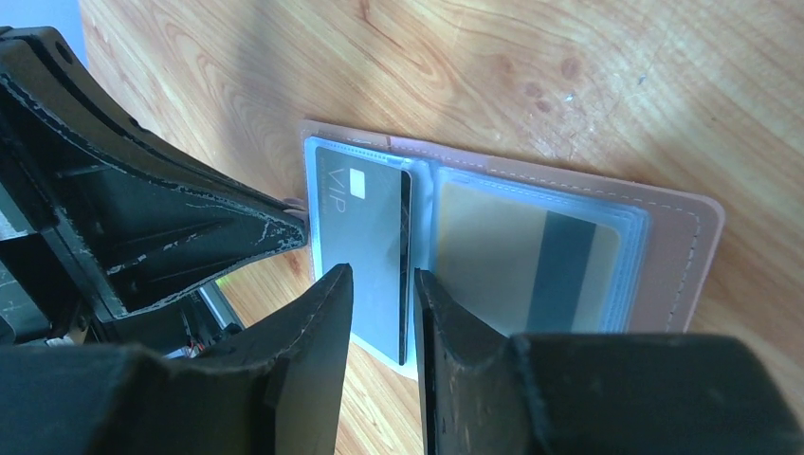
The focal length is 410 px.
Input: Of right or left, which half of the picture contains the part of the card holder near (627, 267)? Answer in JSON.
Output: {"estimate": "right"}
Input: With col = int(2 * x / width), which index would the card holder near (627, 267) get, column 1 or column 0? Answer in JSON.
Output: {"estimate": "column 1"}
